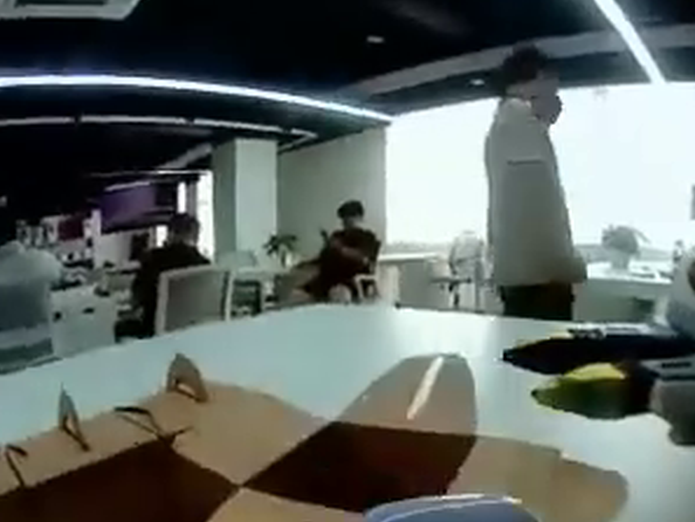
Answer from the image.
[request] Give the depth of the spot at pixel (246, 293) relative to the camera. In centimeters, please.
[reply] approx. 443.7 cm
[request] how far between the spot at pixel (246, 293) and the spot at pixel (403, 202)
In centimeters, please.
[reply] approx. 217.6 cm
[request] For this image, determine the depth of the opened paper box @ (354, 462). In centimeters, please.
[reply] approx. 27.2 cm
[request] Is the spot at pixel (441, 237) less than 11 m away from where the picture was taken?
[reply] yes
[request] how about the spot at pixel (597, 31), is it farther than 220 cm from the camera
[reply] yes
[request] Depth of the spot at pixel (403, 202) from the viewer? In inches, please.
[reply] approx. 222.1 in
